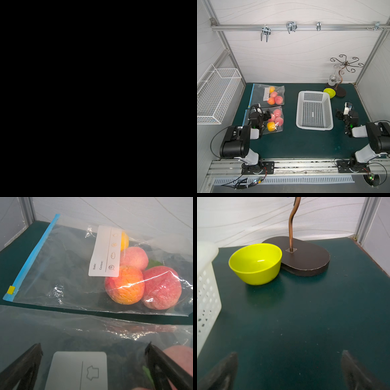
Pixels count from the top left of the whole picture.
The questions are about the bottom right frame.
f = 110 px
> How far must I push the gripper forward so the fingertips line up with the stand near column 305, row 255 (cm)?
25.5 cm
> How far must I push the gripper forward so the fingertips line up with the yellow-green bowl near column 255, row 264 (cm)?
23.6 cm
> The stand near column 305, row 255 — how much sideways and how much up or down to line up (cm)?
right: 4.6 cm, then up: 4.0 cm
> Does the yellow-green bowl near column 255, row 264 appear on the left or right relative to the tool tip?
left
